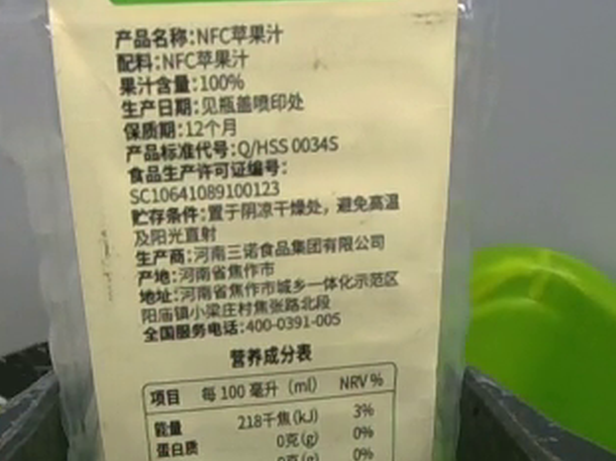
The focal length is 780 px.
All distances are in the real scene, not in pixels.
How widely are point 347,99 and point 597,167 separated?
0.293m

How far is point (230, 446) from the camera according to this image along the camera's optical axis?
0.121 m

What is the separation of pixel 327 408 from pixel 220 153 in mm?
45

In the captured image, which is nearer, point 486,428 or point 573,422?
point 486,428

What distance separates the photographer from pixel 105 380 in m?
0.115

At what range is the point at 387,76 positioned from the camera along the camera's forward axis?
0.113m

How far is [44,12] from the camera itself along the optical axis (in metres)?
0.102

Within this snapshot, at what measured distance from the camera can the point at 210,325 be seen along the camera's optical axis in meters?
0.117

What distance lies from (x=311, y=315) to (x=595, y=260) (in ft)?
0.982

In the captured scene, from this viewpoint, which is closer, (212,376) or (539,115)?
(212,376)

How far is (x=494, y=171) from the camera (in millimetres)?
421

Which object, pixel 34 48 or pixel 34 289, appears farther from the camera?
pixel 34 289

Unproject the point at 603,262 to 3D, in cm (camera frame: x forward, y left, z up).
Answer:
(38.2, -14.4, -1.6)

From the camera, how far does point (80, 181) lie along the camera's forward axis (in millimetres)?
108

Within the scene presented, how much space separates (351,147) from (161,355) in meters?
0.042

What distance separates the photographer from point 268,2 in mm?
108

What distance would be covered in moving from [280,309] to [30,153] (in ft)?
0.140

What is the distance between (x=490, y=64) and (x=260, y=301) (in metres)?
0.317

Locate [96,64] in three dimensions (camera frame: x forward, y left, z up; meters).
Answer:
(0.105, 0.028, 0.022)

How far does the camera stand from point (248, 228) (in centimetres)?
11.5

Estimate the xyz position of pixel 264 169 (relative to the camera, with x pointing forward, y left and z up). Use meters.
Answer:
(0.113, 0.006, 0.009)

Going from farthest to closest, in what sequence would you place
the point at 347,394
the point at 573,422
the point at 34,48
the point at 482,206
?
the point at 482,206 > the point at 573,422 > the point at 347,394 > the point at 34,48

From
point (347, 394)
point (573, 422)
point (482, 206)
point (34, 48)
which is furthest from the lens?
point (482, 206)
